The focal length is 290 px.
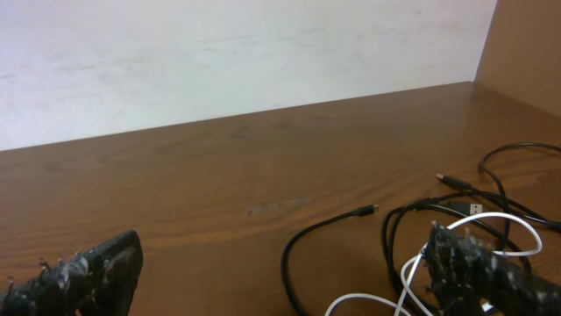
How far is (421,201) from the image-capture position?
0.342 meters

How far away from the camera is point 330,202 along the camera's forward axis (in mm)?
361

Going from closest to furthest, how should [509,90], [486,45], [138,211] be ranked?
[138,211] → [509,90] → [486,45]

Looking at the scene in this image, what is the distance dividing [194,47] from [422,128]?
1.444 feet

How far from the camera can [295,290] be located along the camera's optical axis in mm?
263

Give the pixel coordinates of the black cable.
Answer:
[295,239]

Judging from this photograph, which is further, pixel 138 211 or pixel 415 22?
pixel 415 22

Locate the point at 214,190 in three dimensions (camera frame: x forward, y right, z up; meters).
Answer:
(0.403, -0.090, -0.048)

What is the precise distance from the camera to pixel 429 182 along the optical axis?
1.236 feet

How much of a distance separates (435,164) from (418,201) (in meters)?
0.096

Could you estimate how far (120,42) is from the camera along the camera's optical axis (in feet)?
1.649

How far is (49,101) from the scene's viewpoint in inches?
21.02

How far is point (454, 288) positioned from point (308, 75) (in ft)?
1.814

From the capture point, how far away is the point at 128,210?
0.384 m

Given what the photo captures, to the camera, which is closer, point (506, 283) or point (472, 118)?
point (506, 283)

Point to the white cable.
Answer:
[497, 214]

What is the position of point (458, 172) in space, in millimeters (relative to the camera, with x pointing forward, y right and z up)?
(388, 247, -22)

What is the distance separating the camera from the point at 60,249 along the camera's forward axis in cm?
33.3

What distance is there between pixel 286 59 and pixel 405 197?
35.6 cm
